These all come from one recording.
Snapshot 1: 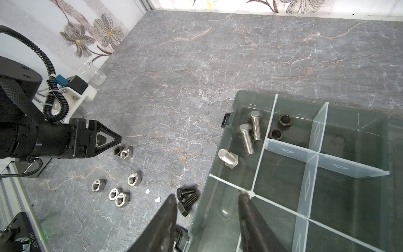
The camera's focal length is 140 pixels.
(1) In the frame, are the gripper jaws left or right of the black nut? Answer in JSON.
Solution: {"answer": "left"}
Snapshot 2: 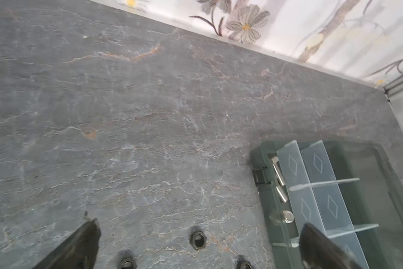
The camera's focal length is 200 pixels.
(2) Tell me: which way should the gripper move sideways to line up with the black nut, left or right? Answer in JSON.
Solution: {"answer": "left"}
